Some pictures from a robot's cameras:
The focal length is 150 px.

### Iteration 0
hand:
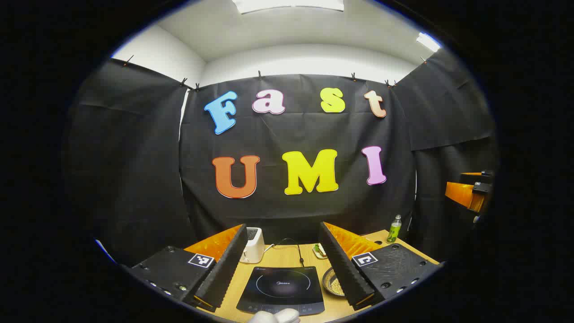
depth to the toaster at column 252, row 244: 51.4 cm
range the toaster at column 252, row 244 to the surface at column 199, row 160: 66.3 cm

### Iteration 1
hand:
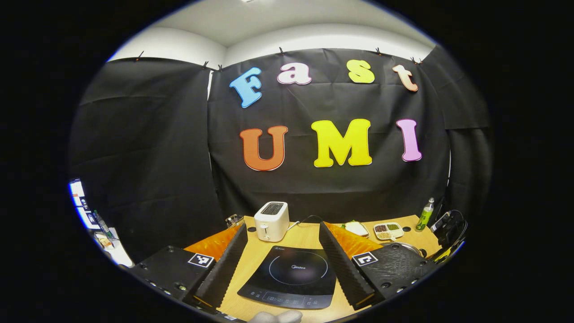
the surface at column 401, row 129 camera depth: 62.9 cm
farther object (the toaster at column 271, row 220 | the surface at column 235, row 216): the surface at column 235, row 216
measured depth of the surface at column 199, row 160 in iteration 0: 80.8 cm

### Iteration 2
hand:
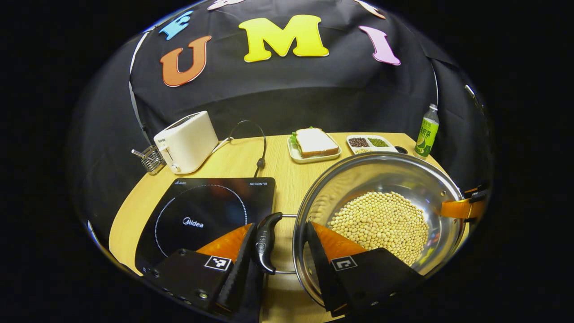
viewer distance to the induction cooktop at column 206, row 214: 20.0 cm

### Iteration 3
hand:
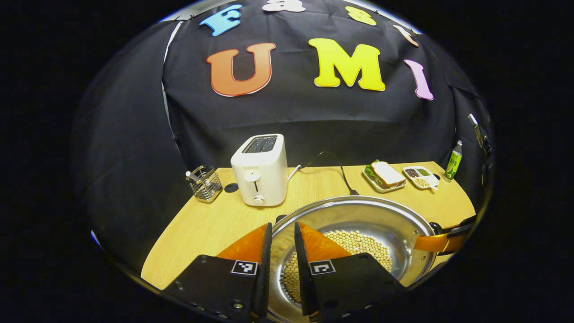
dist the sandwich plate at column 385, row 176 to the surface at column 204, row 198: 56.6 cm
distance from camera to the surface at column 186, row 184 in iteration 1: 71.8 cm
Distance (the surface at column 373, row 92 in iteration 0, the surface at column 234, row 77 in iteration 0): 119.5 cm
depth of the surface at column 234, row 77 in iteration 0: 98.9 cm
